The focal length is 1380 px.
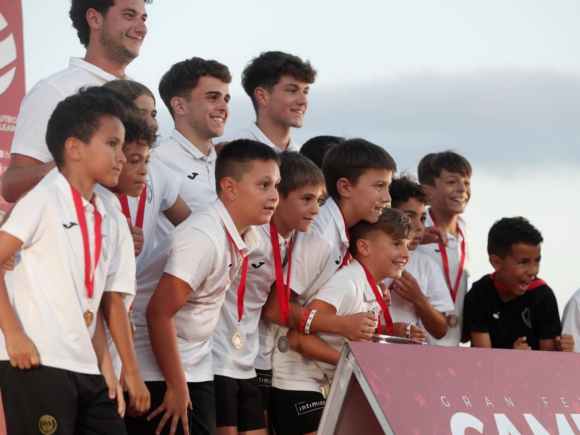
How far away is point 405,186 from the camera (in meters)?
9.78

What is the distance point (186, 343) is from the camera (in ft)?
20.2

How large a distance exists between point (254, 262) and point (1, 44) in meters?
4.12

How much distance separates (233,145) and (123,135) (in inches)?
75.8

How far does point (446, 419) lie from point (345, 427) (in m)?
0.40

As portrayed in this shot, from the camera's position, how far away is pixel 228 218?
6370 mm

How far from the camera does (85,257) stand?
4595 millimetres

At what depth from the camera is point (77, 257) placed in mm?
4556

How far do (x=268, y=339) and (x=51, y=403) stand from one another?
3.42 metres

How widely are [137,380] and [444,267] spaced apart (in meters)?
5.69

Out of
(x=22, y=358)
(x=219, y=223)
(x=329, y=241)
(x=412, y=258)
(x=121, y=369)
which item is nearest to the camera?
(x=22, y=358)

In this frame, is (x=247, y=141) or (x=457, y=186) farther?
(x=457, y=186)

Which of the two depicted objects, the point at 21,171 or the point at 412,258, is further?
the point at 412,258

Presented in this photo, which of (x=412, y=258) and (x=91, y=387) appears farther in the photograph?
(x=412, y=258)

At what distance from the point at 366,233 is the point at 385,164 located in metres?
0.44

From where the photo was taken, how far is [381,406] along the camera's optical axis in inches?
199

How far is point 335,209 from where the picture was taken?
8.22 metres

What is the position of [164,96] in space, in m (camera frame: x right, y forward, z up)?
(-0.82, 9.01, 0.79)

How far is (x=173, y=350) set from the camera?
5656mm

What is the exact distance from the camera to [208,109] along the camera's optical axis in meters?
8.56

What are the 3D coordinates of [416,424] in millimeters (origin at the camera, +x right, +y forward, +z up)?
(474, 5180, -775)

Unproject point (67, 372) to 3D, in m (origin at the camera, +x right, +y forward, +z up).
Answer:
(-0.70, 4.38, -0.49)

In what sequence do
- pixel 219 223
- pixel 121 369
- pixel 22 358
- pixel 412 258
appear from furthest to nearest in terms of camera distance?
1. pixel 412 258
2. pixel 219 223
3. pixel 121 369
4. pixel 22 358
